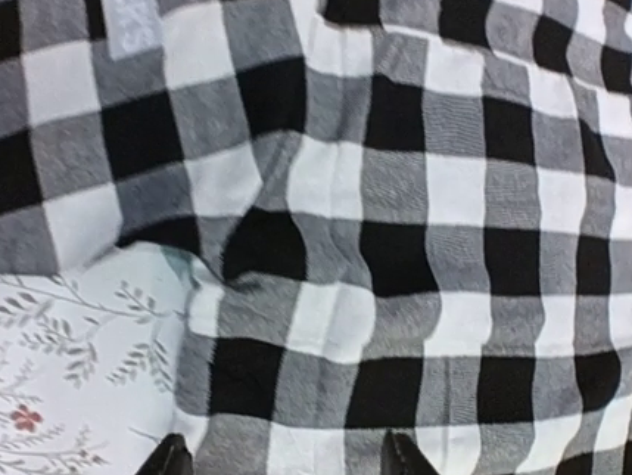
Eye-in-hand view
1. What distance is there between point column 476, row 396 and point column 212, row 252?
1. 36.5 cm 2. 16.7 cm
2. 16.7 cm
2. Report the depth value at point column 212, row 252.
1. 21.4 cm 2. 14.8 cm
1. 21.4 cm
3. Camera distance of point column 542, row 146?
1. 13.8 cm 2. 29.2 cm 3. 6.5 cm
2. 29.2 cm
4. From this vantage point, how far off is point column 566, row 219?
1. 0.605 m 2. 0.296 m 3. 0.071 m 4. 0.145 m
2. 0.296 m
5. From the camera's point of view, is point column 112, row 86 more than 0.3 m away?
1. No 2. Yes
1. No
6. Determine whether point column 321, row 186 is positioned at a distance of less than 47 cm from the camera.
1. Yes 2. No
1. Yes
